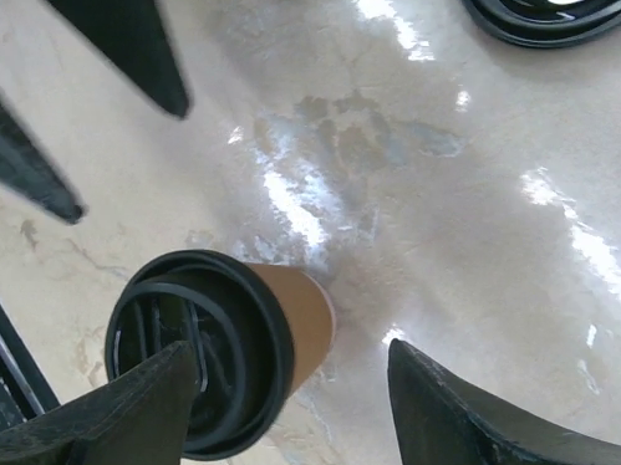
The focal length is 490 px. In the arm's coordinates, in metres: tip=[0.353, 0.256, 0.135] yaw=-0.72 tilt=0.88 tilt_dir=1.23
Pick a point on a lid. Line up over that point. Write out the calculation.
Lid: at (525, 16)
Where the gripper would land: (385, 308)
Error right in the picture ≈ 0.064 m
Error up in the picture ≈ 0.126 m
Picture right, in the arm's axes = (cos(yaw), sin(yaw)) = (cos(-0.72), sin(-0.72)) = (0.752, -0.659)
Picture up, in the arm's axes = (-sin(yaw), cos(yaw)) = (0.659, 0.752)
Move = error right × picture right + error up × picture up = 0.064 × (0.752, -0.659) + 0.126 × (0.659, 0.752) = (0.131, 0.053) m
Goal = tip + move = (0.353, 0.256) + (0.131, 0.053) = (0.484, 0.309) m
Distance to move = √(0.131² + 0.053²) = 0.141 m
Already lined up (within 0.02 m)? 0.141 ≥ 0.02, so no
